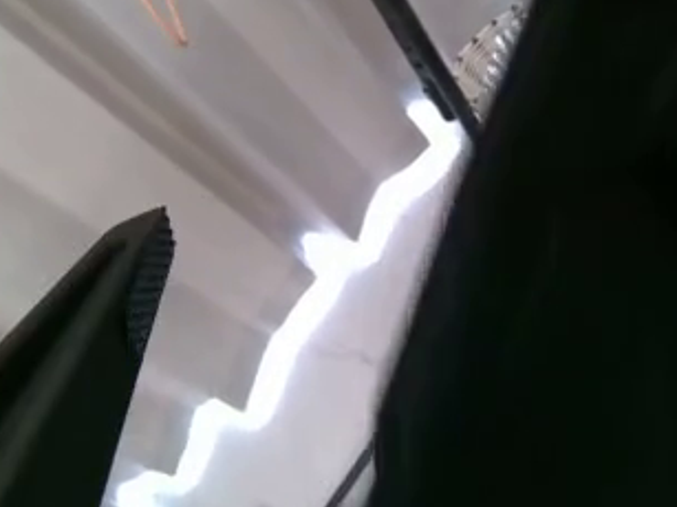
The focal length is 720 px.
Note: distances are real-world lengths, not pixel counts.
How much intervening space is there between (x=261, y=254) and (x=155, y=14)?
45.8 centimetres

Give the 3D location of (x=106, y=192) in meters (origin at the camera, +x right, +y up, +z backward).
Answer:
(-0.343, 0.090, -1.082)

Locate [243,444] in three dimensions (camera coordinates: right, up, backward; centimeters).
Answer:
(-17.4, -35.7, -134.2)

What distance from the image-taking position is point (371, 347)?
1314 millimetres

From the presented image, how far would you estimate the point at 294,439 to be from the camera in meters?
1.298

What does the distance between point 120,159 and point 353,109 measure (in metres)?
0.427

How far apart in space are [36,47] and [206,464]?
0.798 metres

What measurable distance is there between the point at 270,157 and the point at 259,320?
12.61 inches

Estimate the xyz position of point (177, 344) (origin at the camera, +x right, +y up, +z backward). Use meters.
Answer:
(-0.276, -0.160, -1.254)

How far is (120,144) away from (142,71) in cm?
11.1

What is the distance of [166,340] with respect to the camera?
1.232m

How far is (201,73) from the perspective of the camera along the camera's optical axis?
1.094m

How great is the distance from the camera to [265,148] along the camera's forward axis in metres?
1.214

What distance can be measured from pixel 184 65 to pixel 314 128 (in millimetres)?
269

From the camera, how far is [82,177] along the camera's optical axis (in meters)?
1.050

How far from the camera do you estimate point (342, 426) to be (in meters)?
1.270

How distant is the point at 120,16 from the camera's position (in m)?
0.991

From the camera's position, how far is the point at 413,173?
1.422m
